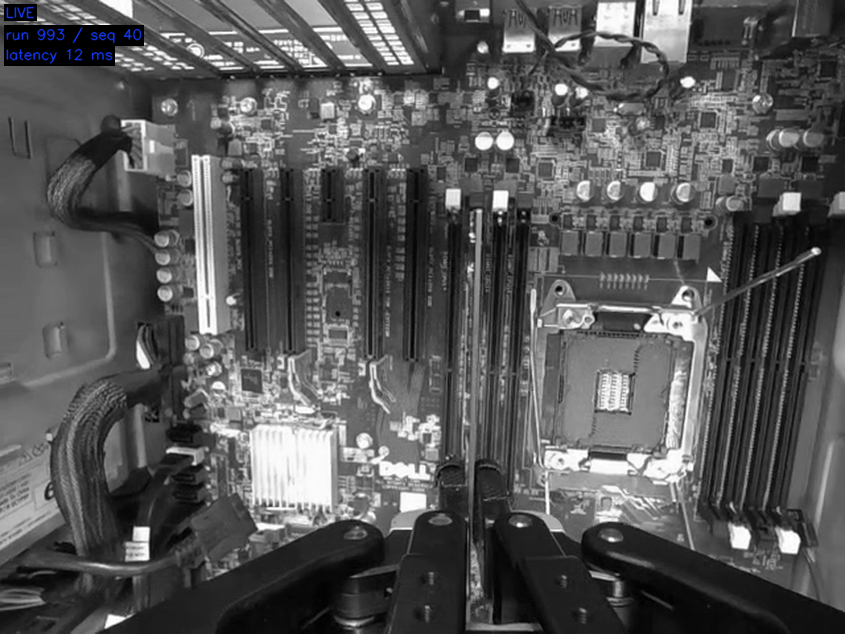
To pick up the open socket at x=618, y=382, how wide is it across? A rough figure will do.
roughly 76 millimeters
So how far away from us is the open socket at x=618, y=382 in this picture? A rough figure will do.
roughly 243 millimeters
